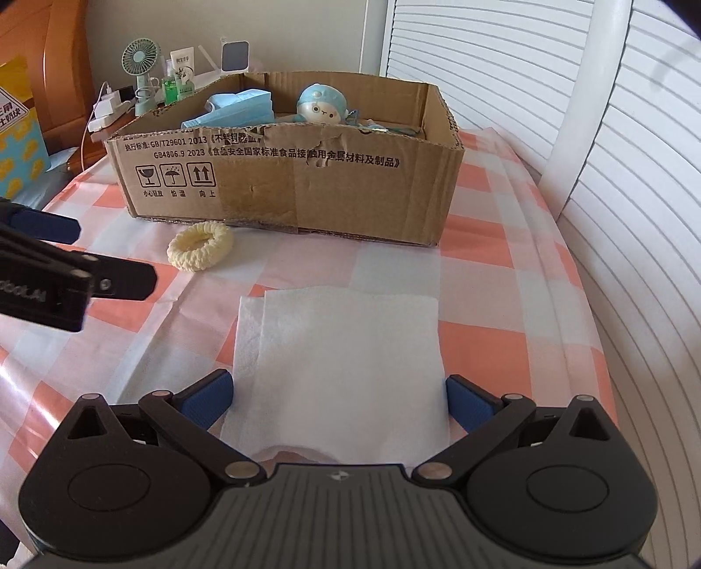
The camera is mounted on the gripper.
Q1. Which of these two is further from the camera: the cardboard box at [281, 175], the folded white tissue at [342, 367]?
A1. the cardboard box

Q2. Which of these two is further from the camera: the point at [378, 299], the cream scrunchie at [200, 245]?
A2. the cream scrunchie at [200, 245]

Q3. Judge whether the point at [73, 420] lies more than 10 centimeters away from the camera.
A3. no

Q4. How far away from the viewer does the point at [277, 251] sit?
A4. around 21.5 centimeters

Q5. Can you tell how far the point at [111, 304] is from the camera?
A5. around 17.9 centimeters

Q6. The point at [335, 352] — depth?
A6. around 14.8 centimeters

